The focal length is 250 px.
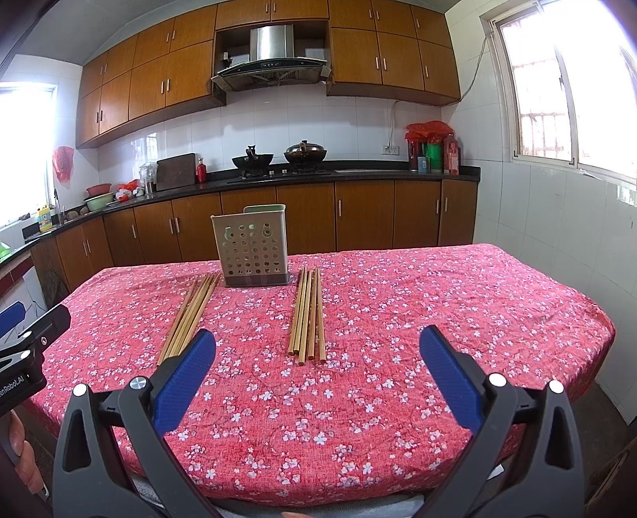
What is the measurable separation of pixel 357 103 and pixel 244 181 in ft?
4.03

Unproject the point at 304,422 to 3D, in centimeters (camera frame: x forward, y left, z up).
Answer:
(19.6, 1.3, -15.5)

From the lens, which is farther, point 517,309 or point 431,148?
point 431,148

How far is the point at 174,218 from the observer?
151.7 centimetres

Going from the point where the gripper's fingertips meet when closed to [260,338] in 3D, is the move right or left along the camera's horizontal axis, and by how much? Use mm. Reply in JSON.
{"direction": "left", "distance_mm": 80}

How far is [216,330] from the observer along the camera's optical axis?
1.079 ft

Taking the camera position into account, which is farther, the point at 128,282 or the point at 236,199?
the point at 236,199

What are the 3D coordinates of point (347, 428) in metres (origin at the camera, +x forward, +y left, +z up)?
(0.187, -0.027, -0.157)

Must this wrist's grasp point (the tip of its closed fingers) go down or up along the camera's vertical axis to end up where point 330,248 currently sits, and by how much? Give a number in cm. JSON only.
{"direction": "up", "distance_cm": 10.9}

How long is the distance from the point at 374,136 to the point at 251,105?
1.13 m

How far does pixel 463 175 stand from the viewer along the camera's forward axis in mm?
1585

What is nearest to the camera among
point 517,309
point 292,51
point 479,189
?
point 517,309

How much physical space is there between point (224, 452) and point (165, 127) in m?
2.53

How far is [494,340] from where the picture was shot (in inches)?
10.51

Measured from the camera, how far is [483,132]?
1394 mm

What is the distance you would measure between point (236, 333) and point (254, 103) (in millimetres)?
2100

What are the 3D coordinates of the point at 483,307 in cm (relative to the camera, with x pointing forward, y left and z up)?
(34.0, -27.7, -8.2)

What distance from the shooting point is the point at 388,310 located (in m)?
0.36

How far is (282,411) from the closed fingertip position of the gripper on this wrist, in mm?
143

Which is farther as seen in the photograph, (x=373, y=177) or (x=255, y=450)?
(x=373, y=177)

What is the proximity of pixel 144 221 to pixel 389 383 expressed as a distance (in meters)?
1.92

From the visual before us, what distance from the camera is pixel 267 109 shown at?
71.21 inches

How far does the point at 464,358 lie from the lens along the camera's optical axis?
0.07 meters

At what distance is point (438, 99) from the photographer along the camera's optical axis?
1639 millimetres

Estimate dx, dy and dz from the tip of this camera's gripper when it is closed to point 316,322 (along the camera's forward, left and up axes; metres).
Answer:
(0.216, 0.004, -0.055)

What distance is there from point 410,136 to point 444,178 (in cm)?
57.8

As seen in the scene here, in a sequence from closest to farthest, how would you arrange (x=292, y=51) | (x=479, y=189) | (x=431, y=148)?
(x=292, y=51) < (x=479, y=189) < (x=431, y=148)
